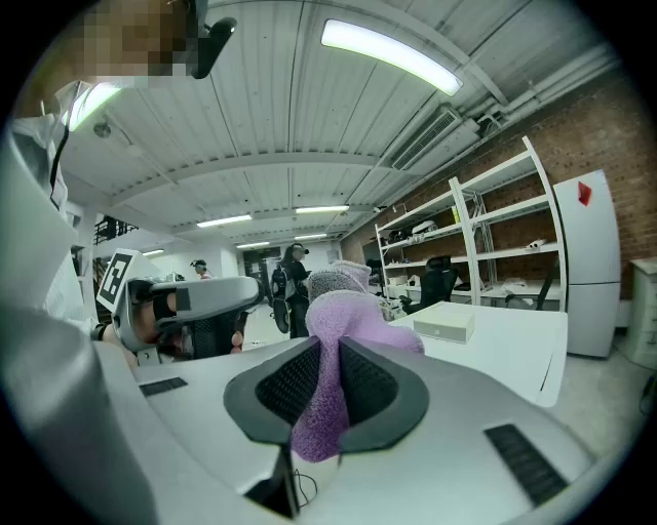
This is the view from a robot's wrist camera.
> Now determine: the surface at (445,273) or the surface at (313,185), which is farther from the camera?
surface at (313,185)
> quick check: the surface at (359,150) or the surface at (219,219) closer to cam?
surface at (359,150)
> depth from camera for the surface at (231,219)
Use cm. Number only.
298
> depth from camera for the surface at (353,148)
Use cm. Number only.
211
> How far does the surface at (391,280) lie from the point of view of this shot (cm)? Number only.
326
